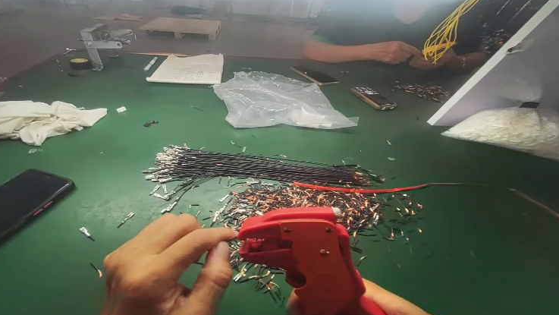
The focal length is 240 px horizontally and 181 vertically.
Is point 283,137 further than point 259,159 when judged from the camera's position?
Yes

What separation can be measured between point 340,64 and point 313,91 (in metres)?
0.369

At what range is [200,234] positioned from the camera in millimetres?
165

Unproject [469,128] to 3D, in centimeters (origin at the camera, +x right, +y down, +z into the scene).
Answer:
(36.9, -8.1, 53.1)

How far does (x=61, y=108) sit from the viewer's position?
13.93 inches

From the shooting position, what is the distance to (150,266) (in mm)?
145

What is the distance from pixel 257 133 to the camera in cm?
45.4

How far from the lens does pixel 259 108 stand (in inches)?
18.75

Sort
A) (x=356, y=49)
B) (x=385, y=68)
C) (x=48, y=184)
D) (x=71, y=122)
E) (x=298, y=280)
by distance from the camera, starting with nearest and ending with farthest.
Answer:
(x=298, y=280) → (x=48, y=184) → (x=71, y=122) → (x=356, y=49) → (x=385, y=68)

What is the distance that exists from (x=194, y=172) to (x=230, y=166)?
5.5 cm

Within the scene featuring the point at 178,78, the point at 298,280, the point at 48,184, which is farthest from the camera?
the point at 178,78

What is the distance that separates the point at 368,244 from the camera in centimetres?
32.4

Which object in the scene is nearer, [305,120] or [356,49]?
[305,120]

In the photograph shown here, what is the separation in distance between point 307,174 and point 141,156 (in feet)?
0.850

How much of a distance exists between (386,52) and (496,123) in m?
0.398

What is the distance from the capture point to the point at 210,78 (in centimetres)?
58.4

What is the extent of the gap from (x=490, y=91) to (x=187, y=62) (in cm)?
72.3

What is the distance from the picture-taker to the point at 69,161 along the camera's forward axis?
1.049 ft

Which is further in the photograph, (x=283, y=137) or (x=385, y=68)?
(x=385, y=68)

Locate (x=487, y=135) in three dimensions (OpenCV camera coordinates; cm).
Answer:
(39.2, -6.0, 52.5)

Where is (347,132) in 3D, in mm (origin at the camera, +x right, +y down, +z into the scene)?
(135, -69, 509)

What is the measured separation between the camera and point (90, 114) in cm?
39.5

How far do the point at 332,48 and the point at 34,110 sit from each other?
0.830 meters
